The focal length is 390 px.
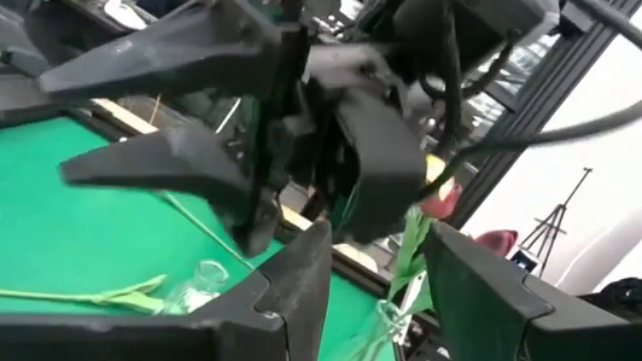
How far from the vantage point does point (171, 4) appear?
8.682 ft

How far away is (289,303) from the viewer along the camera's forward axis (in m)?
0.06

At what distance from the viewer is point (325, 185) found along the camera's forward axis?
188 mm

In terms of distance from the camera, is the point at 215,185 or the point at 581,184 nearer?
the point at 215,185

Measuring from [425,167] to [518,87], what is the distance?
151.80 inches

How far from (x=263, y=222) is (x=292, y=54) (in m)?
0.10

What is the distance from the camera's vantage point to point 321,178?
0.19 m

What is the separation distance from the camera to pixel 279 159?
0.603ft

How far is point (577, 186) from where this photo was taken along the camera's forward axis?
10.559 ft

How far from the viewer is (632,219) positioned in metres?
2.94

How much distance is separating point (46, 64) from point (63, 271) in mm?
2874

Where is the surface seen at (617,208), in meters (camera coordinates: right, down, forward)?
(2.411, 0.228, 3.031)

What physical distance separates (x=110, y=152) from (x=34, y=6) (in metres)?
2.88

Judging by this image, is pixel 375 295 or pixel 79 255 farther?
pixel 375 295

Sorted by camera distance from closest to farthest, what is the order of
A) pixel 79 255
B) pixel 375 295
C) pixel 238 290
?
pixel 238 290
pixel 79 255
pixel 375 295

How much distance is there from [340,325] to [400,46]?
1.778 feet

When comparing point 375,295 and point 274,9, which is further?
point 375,295

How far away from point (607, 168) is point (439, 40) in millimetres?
3706

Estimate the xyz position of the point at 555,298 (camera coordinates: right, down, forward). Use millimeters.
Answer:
(38, 19, 62)

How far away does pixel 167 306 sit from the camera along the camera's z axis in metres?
0.45

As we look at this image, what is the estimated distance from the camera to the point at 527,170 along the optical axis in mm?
3358

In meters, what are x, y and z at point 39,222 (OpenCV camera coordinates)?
(-0.337, 0.051, 0.485)

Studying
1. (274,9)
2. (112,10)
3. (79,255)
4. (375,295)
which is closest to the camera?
(274,9)
